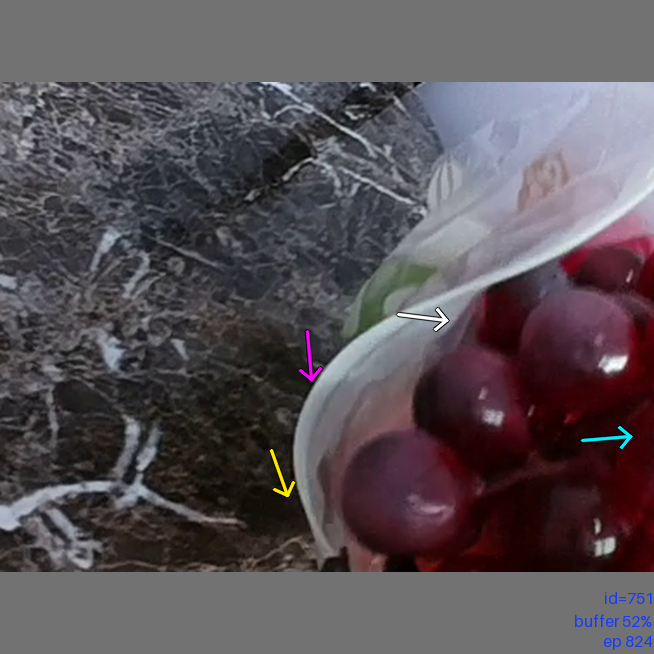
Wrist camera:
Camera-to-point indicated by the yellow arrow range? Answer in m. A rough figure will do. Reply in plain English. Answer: 0.23 metres.
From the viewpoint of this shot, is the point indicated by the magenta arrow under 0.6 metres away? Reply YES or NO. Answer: YES
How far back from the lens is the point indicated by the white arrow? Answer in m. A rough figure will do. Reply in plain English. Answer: Roughly 0.11 metres from the viewpoint.
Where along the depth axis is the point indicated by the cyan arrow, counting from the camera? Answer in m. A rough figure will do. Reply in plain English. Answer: The depth is 0.08 metres.
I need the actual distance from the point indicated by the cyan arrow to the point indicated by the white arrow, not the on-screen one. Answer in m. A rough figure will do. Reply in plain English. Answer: About 0.04 metres.
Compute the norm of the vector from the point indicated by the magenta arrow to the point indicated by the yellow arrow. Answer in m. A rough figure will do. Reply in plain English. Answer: I'd say 0.06 metres.
